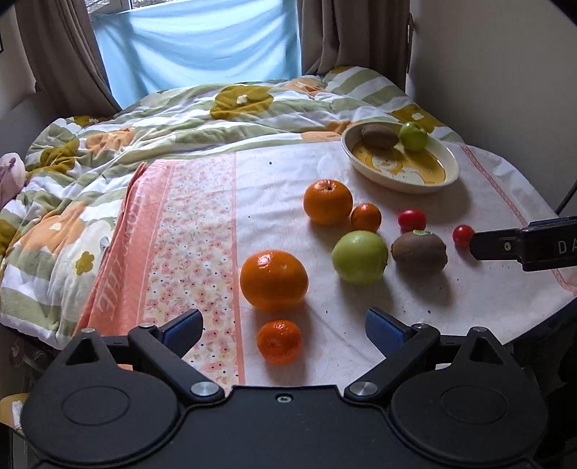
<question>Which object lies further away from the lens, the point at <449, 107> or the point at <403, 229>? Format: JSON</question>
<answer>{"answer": "point at <449, 107>"}</answer>
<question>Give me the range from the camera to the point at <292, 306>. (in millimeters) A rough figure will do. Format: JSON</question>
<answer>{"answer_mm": 238}</answer>
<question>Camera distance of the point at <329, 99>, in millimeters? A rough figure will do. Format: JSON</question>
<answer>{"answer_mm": 920}</answer>
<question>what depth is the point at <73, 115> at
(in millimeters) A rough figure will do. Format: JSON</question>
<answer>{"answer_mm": 1071}</answer>
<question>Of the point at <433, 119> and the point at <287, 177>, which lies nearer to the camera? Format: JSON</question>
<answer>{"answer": "point at <287, 177>"}</answer>
